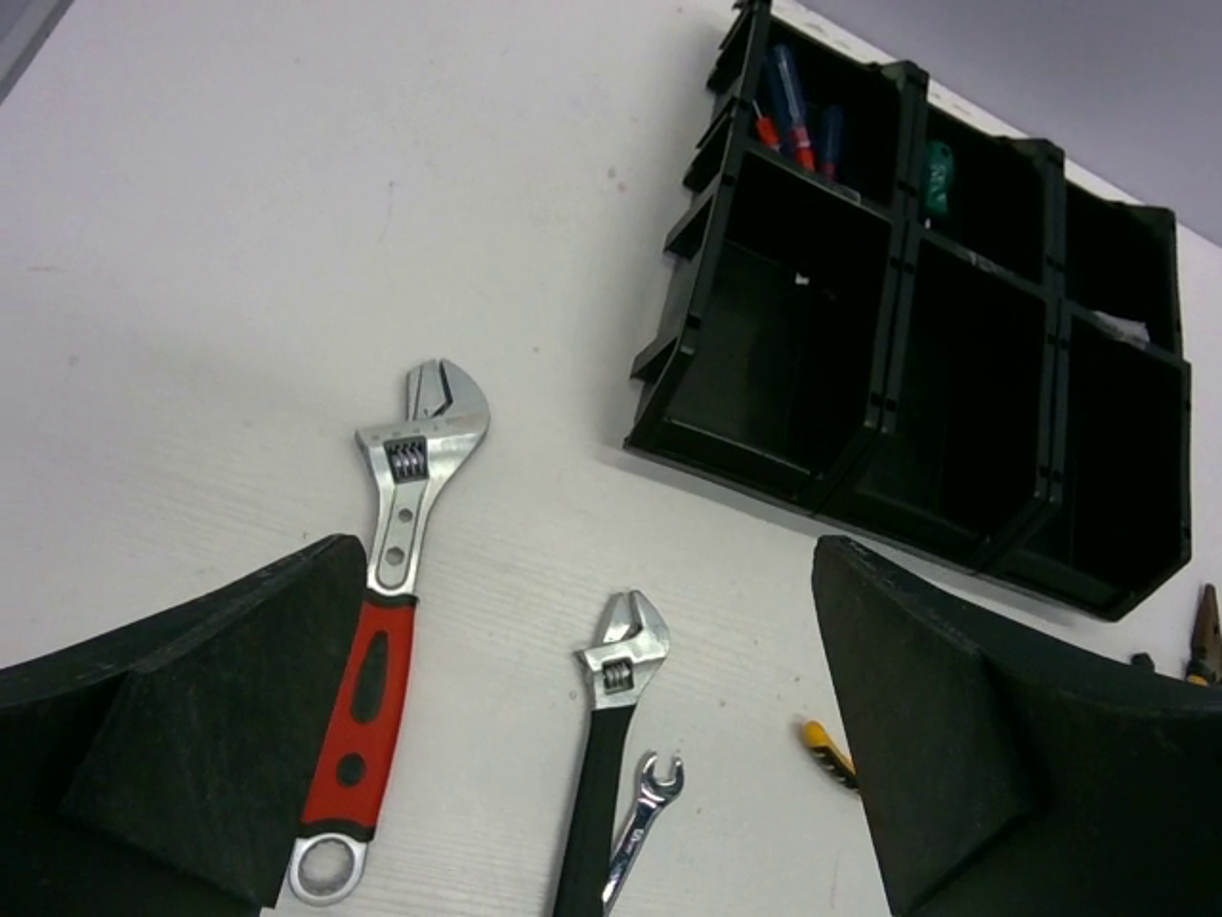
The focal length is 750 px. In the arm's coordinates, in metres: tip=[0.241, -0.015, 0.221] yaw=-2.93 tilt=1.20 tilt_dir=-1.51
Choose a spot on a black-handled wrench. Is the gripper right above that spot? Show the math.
Black-handled wrench: at (634, 648)
Going straight down, the gripper lands at: (440, 632)
Offset right in the picture: about 0.099 m
Offset up in the picture: about -0.007 m
Picture right, in the arm's axes = (cos(yaw), sin(yaw)) = (cos(-2.93), sin(-2.93)) = (-0.978, -0.210)
Picture up, in the arm's axes = (-sin(yaw), cos(yaw)) = (0.210, -0.978)
Move = offset right * picture right + offset up * picture up = 0.099 * (-0.978, -0.210) + (-0.007) * (0.210, -0.978) = (-0.098, -0.014) m
Target = tip + move = (0.241, -0.015) + (-0.098, -0.014) = (0.143, -0.029) m
Length of the move = sqrt((-0.098)^2 + (-0.014)^2) = 0.099 m
Lined up (within 0.02 m)? 0.099 >= 0.02, so no
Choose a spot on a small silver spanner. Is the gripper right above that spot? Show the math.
Small silver spanner: at (655, 793)
Going straight down, the gripper lands at: (440, 632)
Offset right in the picture: about 0.112 m
Offset up in the picture: about -0.079 m
Picture right, in the arm's axes = (cos(yaw), sin(yaw)) = (cos(-2.93), sin(-2.93)) = (-0.978, -0.210)
Picture up, in the arm's axes = (-sin(yaw), cos(yaw)) = (0.210, -0.978)
Move = offset right * picture right + offset up * picture up = 0.112 * (-0.978, -0.210) + (-0.079) * (0.210, -0.978) = (-0.126, 0.054) m
Target = tip + move = (0.241, -0.015) + (-0.126, 0.054) = (0.115, 0.039) m
Length of the move = sqrt((-0.126)^2 + 0.054^2) = 0.137 m
Lined up (within 0.02 m)? 0.137 >= 0.02, so no
